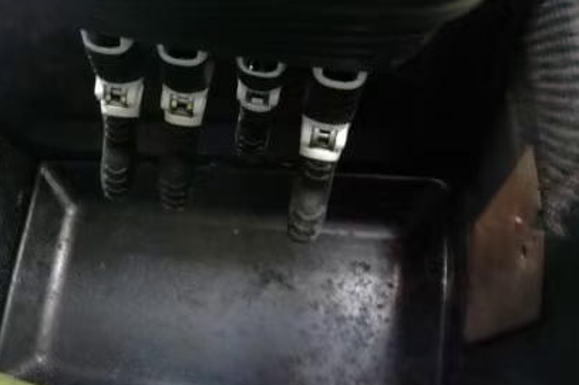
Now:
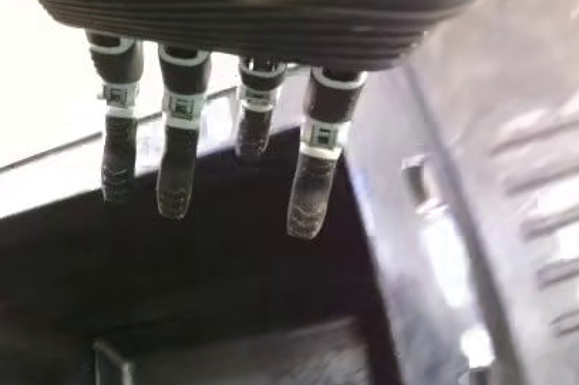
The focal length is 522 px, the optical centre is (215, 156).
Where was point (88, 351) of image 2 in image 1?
[29, 176]
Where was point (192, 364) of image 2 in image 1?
[159, 232]
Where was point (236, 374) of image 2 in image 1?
[213, 262]
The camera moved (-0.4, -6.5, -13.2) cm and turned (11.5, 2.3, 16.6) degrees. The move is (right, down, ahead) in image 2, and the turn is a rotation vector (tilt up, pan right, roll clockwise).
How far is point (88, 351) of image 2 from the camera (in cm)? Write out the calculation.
Match in image 1: (29, 176)
Lens distortion: too large to triangulate
Depth by eye ~ 45.3 cm
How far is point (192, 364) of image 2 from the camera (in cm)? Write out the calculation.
Match in image 1: (159, 232)
Lens distortion: too large to triangulate
Depth by eye ~ 48.5 cm
